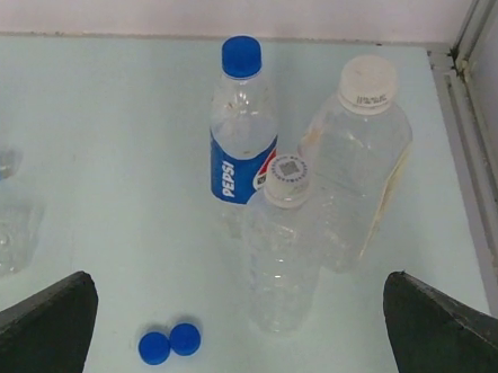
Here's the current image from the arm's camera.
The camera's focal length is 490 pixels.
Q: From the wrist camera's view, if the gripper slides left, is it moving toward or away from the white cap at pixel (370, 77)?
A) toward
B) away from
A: B) away from
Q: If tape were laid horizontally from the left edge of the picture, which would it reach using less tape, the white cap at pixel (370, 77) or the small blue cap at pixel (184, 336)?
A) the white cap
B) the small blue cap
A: B) the small blue cap
